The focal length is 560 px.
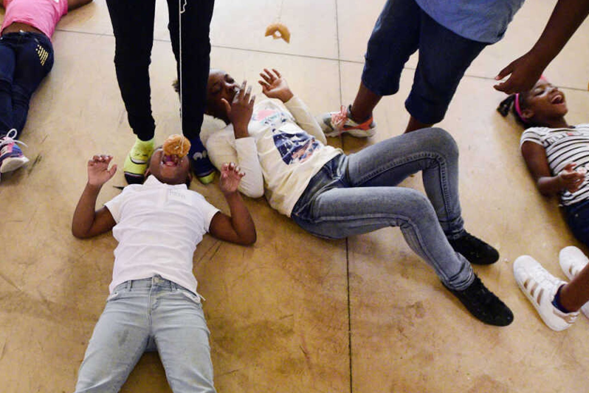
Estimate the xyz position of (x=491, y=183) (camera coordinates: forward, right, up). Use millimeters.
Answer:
(2429, 780, 51)

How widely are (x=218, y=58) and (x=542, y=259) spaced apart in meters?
1.61

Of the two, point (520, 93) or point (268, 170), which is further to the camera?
point (520, 93)

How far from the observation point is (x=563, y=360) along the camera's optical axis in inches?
77.1

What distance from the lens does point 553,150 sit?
8.01 feet

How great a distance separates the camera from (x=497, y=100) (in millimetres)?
2769

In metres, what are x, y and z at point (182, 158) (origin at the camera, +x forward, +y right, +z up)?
(1.84, -0.38, 0.13)

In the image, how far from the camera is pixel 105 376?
1.47 m

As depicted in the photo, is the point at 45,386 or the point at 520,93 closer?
the point at 45,386

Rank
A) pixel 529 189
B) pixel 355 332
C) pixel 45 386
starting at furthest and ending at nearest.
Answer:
pixel 529 189 > pixel 355 332 > pixel 45 386

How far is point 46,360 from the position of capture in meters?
1.63

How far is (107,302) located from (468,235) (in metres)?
1.30

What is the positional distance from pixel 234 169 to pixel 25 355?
2.93ft

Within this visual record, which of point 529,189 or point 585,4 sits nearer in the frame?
point 585,4

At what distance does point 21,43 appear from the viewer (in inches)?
92.3

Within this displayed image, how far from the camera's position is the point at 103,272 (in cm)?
185

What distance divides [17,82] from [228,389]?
5.12 ft

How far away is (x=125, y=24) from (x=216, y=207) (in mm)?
774

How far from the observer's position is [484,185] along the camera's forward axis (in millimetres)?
2421

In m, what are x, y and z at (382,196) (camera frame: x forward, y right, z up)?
(1.86, 0.27, 0.00)

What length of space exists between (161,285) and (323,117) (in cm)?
113

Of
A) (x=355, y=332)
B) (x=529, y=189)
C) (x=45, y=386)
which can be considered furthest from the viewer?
(x=529, y=189)

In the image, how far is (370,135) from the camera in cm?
248
